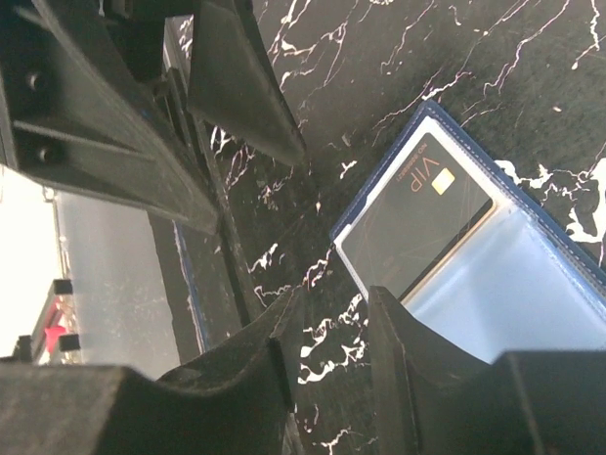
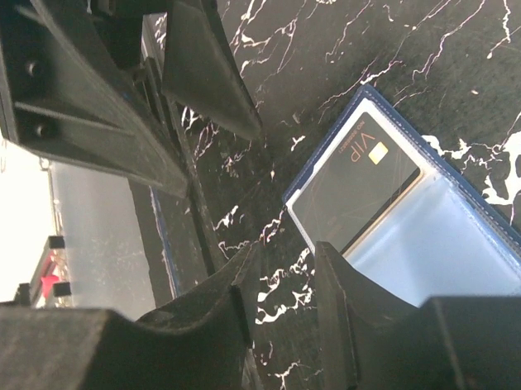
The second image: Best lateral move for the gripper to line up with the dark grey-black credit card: right.
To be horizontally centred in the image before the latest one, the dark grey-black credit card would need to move left.
